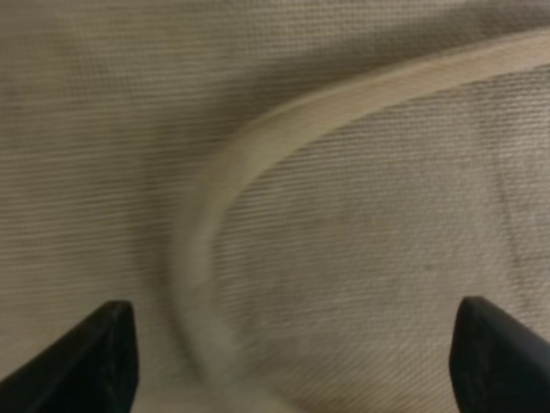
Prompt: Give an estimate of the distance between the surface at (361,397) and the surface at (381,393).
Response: 0.8 centimeters

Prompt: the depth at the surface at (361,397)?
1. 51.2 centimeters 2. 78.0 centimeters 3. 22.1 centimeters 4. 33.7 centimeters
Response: 3. 22.1 centimeters

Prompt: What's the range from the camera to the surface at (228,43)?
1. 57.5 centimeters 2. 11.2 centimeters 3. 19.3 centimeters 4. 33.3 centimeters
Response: 3. 19.3 centimeters

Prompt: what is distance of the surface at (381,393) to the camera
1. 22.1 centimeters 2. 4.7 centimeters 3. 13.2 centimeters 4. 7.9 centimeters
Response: 1. 22.1 centimeters

